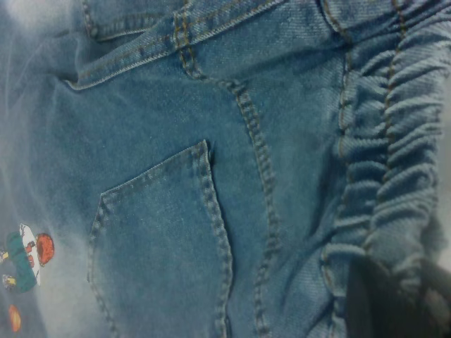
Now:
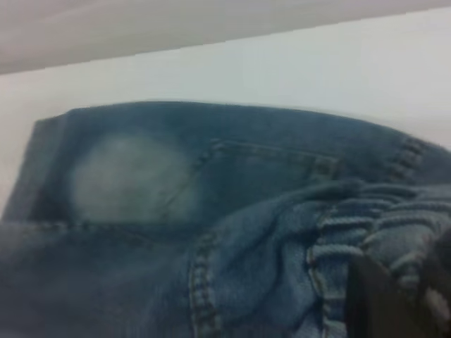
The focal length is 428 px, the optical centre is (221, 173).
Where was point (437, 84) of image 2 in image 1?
out of view
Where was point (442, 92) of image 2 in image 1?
out of view
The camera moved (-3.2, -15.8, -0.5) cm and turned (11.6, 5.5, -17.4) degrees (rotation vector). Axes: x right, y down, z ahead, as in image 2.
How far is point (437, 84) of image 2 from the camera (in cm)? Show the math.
In image 1: out of view, so can't triangulate
Depth by eye: about 30.6 cm
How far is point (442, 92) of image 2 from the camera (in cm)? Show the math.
In image 1: out of view, so can't triangulate
Depth by eye: about 30.2 cm
